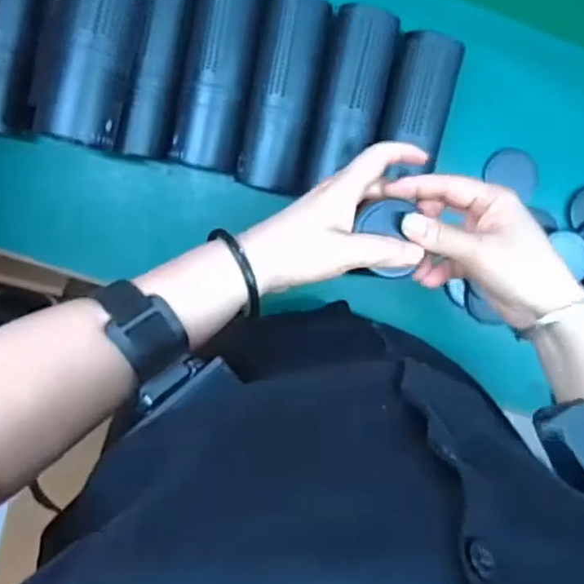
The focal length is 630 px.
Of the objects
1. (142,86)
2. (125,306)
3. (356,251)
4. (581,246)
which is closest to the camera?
(125,306)

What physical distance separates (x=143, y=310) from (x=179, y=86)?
0.240m

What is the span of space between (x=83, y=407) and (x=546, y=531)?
0.753 ft

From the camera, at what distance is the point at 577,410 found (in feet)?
1.135

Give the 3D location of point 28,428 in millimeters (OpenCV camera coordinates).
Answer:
(-124, 64, 321)

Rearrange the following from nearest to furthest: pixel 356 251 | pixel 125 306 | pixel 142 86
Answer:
pixel 125 306, pixel 356 251, pixel 142 86

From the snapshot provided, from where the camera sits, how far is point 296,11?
502 mm

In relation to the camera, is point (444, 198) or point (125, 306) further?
point (444, 198)

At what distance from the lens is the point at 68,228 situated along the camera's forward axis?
0.588 metres

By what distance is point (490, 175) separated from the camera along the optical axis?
55.6cm

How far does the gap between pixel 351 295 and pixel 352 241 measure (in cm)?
23.1

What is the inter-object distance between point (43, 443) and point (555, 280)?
30.4cm

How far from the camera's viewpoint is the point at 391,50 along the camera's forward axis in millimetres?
510

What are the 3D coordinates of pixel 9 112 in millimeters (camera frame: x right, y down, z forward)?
(-219, -143, 510)

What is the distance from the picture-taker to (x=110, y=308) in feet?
1.161

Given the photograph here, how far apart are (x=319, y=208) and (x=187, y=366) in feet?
0.409

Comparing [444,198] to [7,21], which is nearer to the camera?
[444,198]

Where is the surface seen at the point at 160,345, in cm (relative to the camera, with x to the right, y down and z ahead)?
(-7.0, 2.8, 35.4)

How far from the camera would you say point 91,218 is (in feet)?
1.910

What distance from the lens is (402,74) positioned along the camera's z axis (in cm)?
51.5

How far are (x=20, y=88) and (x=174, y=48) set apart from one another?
0.405ft

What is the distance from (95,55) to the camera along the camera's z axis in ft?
1.498
